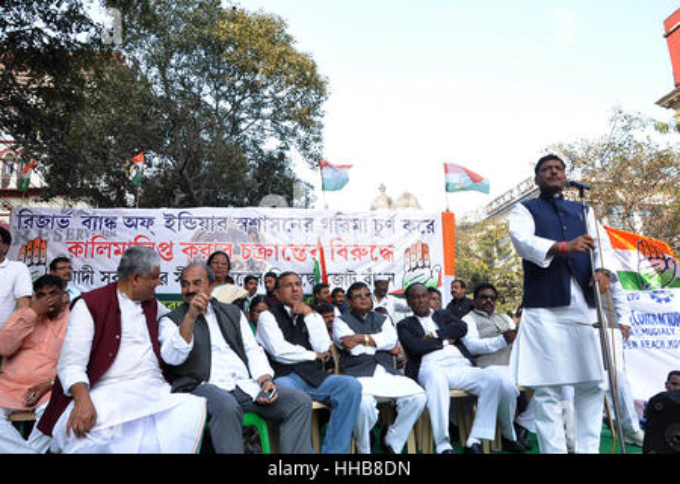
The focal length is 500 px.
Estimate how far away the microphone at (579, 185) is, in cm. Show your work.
Edge pixels: (566, 182), (590, 188)
Actual size parallel to the image plane ≈ 14.9 cm
Size in pixels = √((590 − 566)² + (188 − 182)²) = 25 px
Depth = focal length × actual size / size in pixels = 500 × 14.9 / 25 = 298.0 cm
